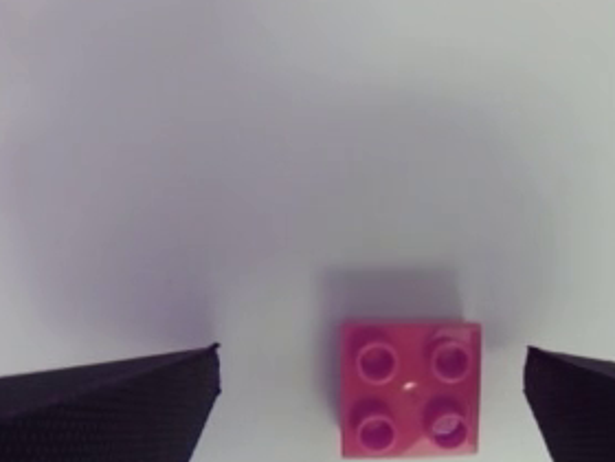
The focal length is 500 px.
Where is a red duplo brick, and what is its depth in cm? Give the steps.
Position in the image: (409, 390)
Edges: (339, 389), (479, 389)
Span in the image = 479 − 339 = 140 px
Physical span ≈ 3.1 cm
Depth = focal length × physical span ÷ span in the image = 500 × 3.1 ÷ 140 = 11.1 cm
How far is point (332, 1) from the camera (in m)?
0.13
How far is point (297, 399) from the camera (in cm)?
12.4
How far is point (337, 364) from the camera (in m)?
0.12
